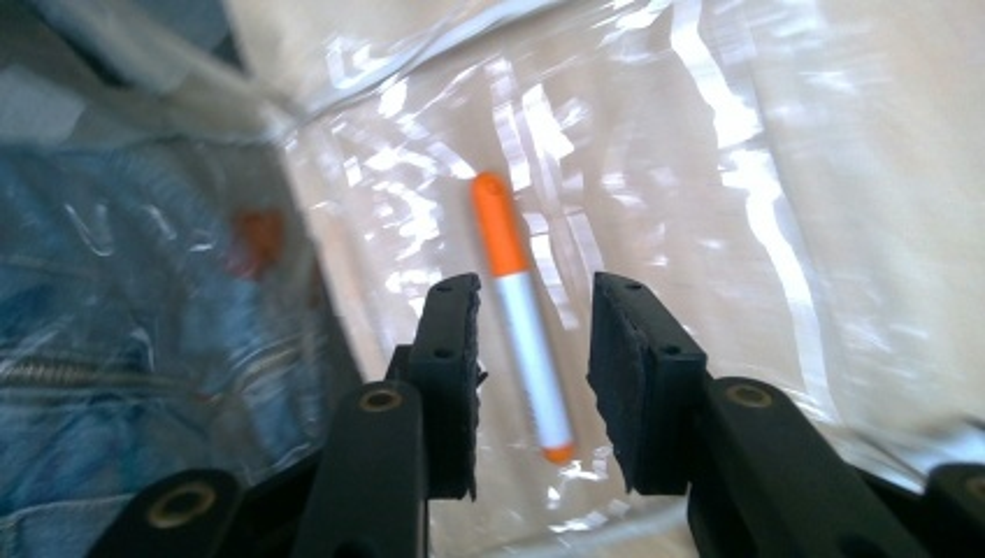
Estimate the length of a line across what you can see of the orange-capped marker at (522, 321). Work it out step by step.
True span ~ 13.9 cm
Edges: (484, 172), (558, 463)
Span in pixels = sqrt((558 - 484)**2 + (463 - 172)**2) = 300 px
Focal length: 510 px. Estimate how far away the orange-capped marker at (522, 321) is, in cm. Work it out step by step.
Distance = focal length * true span / span in pixels = 510 * 13.9 / 300 = 23.6 cm
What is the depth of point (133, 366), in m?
0.229
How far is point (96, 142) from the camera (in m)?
0.333
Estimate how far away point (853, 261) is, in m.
0.225
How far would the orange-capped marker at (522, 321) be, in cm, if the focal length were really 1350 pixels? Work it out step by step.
Distance = focal length * true span / span in pixels = 1350 * 13.9 / 300 = 62.5 cm
